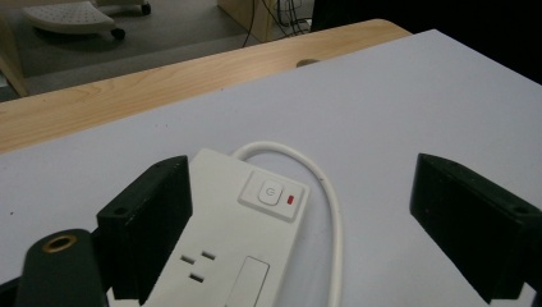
the spot at <13, 45> or the switch at <274, 193> in front = The switch at <274, 193>.
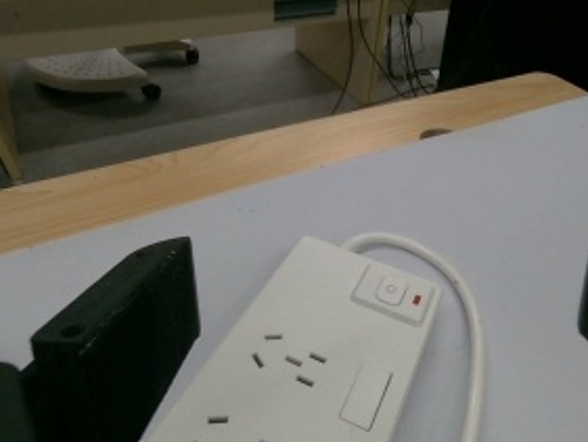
the strip at <314, 365> or the spot at <417, 38> in front = The strip at <314, 365>.
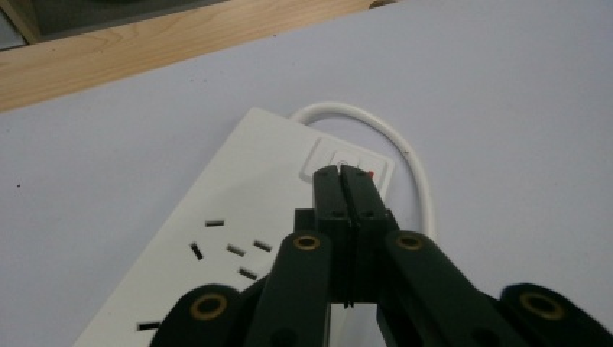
the spot at <435, 87> or the white power strip at <239, 195> in front = The white power strip at <239, 195>.
